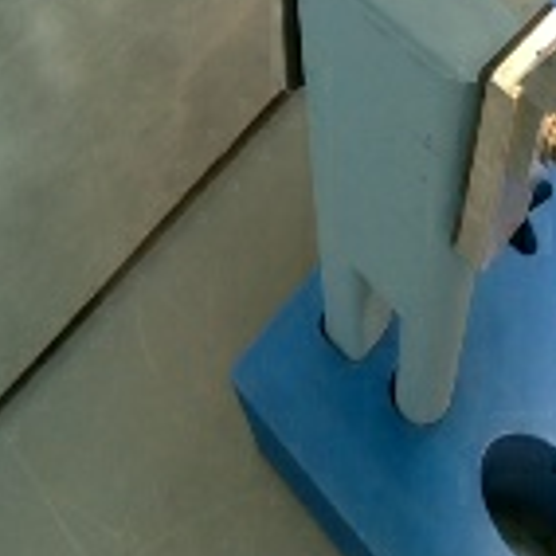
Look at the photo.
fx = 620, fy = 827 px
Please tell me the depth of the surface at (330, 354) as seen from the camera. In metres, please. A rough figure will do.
0.23 metres

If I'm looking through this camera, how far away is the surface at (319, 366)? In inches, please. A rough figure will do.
9 inches

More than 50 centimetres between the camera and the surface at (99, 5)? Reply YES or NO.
NO

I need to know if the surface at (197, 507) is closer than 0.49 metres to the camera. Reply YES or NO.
YES

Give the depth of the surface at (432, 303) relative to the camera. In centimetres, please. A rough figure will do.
16 centimetres

